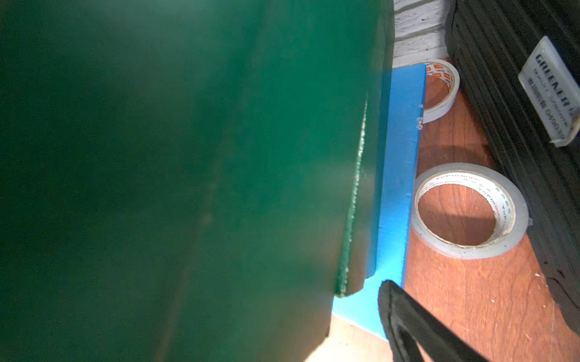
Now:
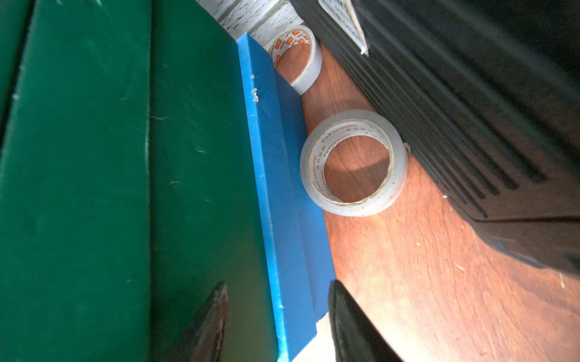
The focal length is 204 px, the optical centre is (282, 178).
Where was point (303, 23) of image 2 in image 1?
[447, 60]
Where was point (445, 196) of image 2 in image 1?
[537, 275]
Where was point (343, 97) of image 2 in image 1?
[464, 146]
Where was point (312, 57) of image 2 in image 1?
[450, 98]
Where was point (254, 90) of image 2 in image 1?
[419, 118]
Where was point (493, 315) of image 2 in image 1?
out of view
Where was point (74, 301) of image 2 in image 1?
moved
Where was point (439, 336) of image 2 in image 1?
out of view
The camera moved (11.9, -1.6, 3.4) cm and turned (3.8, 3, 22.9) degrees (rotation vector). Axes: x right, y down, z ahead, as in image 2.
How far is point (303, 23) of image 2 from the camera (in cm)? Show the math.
In image 1: (447, 60)
Lens distortion: small, but non-square pixels can throw off triangulation
Estimated depth ≈ 30.0 cm
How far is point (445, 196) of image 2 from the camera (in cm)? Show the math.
In image 1: (537, 275)
Lens distortion: small, but non-square pixels can throw off triangulation
Estimated depth ≈ 18.2 cm
